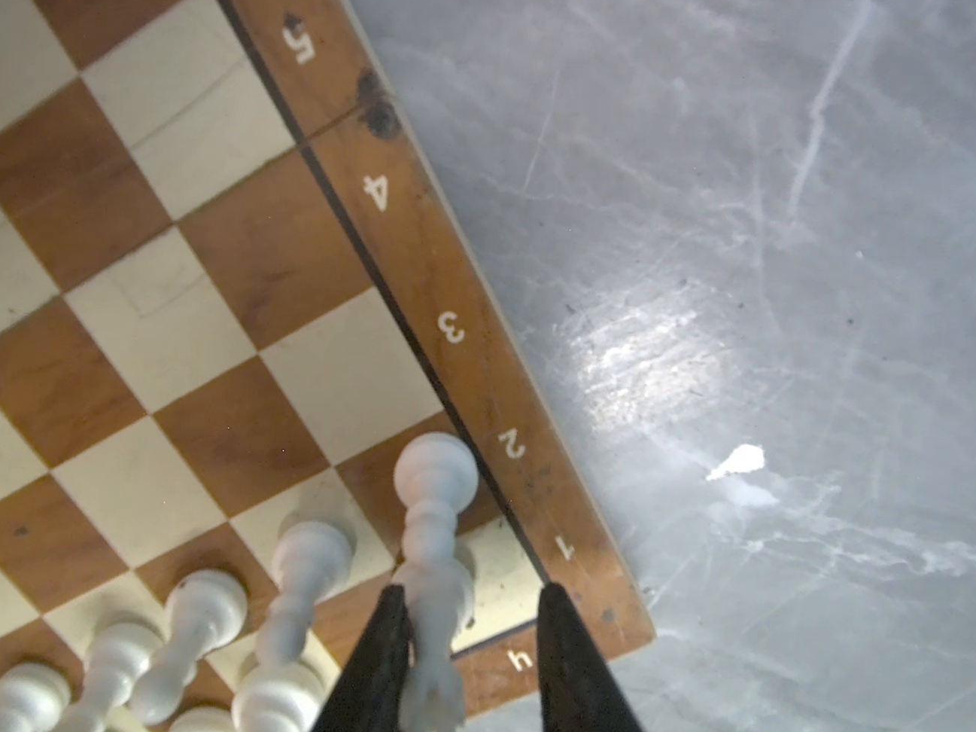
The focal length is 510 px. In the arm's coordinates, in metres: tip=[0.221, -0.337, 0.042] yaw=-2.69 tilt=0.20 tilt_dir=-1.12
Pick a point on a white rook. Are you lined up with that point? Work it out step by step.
White rook: pixel (435, 634)
Where the gripper would land: (470, 618)
Gap right in the image ≈ -0.006 m
Gap up in the image ≈ 0.003 m
Image right, in the arm's axes = (cos(yaw), sin(yaw)) = (cos(-2.69), sin(-2.69)) = (-0.900, -0.436)
Image up, in the arm's axes = (-sin(yaw), cos(yaw)) = (0.436, -0.900)
Move = gap right * image right + gap up * image up = -0.006 * (-0.900, -0.436) + 0.003 * (0.436, -0.900) = (0.007, 0.000) m
New position = tip + move = (0.221, -0.337) + (0.007, 0.000) = (0.228, -0.337) m
Distance to move = sqrt(0.007^2 + 0.000^2) = 0.007 m
Lined up (within 0.02 m)? 0.007 < 0.02, so yes
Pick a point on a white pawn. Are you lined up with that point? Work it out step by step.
White pawn: pixel (435, 486)
Where the gripper would land: (470, 618)
Gap right in the image ≈ -0.007 m
Gap up in the image ≈ 0.023 m
Image right, in the arm's axes = (cos(yaw), sin(yaw)) = (cos(-2.69), sin(-2.69)) = (-0.900, -0.436)
Image up, in the arm's axes = (-sin(yaw), cos(yaw)) = (0.436, -0.900)
Move = gap right * image right + gap up * image up = -0.007 * (-0.900, -0.436) + 0.023 * (0.436, -0.900) = (0.016, -0.018) m
New position = tip + move = (0.221, -0.337) + (0.016, -0.018) = (0.237, -0.355) m
Distance to move = sqrt(0.016^2 + (-0.018)^2) = 0.024 m
Lined up (within 0.02 m)? 0.024 >= 0.02, so no
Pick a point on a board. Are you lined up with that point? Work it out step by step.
Board: pixel (411, 227)
Where the gripper would land: (470, 618)
Gap right in the image ≈ -0.010 m
Gap up in the image ≈ 0.066 m
Image right, in the arm's axes = (cos(yaw), sin(yaw)) = (cos(-2.69), sin(-2.69)) = (-0.900, -0.436)
Image up, in the arm's axes = (-sin(yaw), cos(yaw)) = (0.436, -0.900)
Move = gap right * image right + gap up * image up = -0.010 * (-0.900, -0.436) + 0.066 * (0.436, -0.900) = (0.038, -0.055) m
New position = tip + move = (0.221, -0.337) + (0.038, -0.055) = (0.259, -0.392) m
Distance to move = sqrt(0.038^2 + (-0.055)^2) = 0.067 m
Lined up (within 0.02 m)? 0.067 >= 0.02, so no
